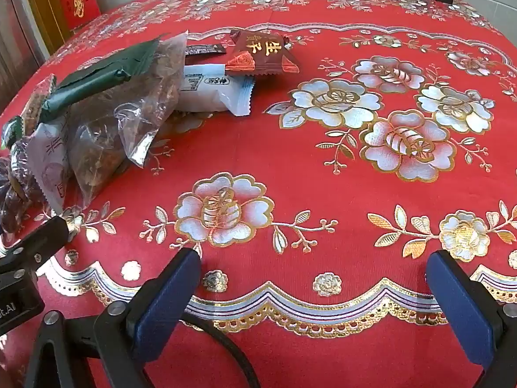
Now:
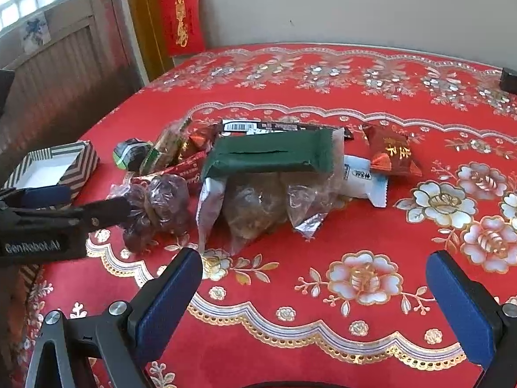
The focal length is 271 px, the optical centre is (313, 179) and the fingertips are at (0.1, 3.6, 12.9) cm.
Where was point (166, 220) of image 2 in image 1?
[26, 187]
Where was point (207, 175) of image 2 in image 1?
[40, 121]
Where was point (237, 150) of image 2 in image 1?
[65, 83]
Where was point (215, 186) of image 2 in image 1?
[47, 130]
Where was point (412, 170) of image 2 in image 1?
[285, 67]
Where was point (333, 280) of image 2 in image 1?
[181, 218]
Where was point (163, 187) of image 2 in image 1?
[19, 151]
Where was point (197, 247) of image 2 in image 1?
[57, 210]
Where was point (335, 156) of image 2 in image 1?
[171, 60]
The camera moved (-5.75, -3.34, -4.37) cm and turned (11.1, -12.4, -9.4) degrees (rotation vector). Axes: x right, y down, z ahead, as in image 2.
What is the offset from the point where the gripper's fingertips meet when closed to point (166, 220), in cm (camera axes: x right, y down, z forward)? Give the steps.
Same point in image 1: (26, 187)
Lens distortion: too large to triangulate
Depth ≈ 19.3 cm
Right of the camera ≈ -11.8 cm
Down from the camera ≈ 3.3 cm
Offset = (right, down, depth) - fingertips = (-11.8, 3.3, 19.3) - (0.1, 3.6, 12.9) = (-11.9, -0.3, 6.4) cm
Between the fingers? no
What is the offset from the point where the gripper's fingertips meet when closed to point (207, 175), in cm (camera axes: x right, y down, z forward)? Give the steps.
Same point in image 1: (40, 121)
Lens distortion: too large to triangulate
Depth ≈ 17.5 cm
Right of the camera ≈ -7.2 cm
Down from the camera ≈ -0.3 cm
Offset = (right, down, depth) - fingertips = (-7.2, -0.3, 17.5) - (0.1, 3.6, 12.9) = (-7.3, -3.9, 4.6) cm
Between the fingers? no
